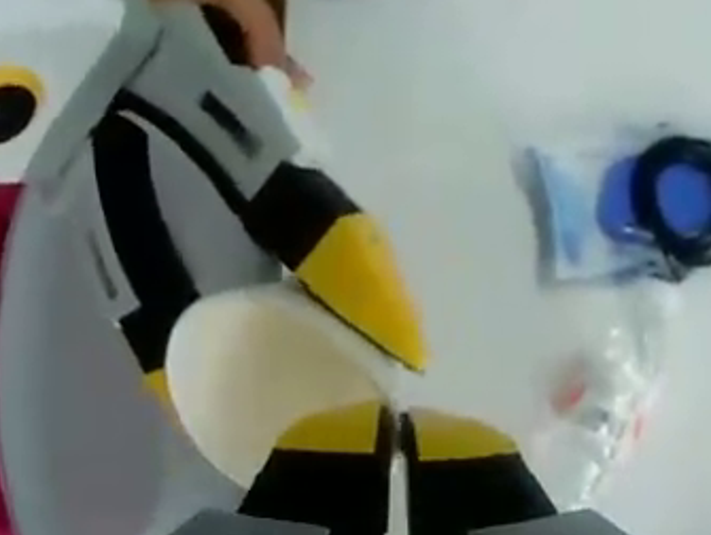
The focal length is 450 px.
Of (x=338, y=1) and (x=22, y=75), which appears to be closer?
(x=22, y=75)

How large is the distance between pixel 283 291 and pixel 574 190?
274 millimetres

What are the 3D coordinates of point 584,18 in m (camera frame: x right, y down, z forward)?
(0.226, -0.244, 0.355)

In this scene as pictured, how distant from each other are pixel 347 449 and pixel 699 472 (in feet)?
1.033

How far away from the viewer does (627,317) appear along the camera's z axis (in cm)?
28.7

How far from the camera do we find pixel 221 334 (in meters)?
0.118

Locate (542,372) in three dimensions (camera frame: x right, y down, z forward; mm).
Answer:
(131, 78, 296)

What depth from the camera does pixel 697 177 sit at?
0.279m

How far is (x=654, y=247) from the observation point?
0.276 m

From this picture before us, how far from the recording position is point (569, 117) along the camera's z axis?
336 mm

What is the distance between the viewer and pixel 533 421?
29.0cm

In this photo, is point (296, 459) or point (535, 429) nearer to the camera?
point (296, 459)

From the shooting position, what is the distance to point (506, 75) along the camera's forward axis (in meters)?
0.361

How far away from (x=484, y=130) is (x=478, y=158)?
2.7cm

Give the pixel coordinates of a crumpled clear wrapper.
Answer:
(608, 391)

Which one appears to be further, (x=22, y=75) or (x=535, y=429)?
(x=535, y=429)

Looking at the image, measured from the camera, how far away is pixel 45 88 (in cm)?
9.2

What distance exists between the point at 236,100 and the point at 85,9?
50mm
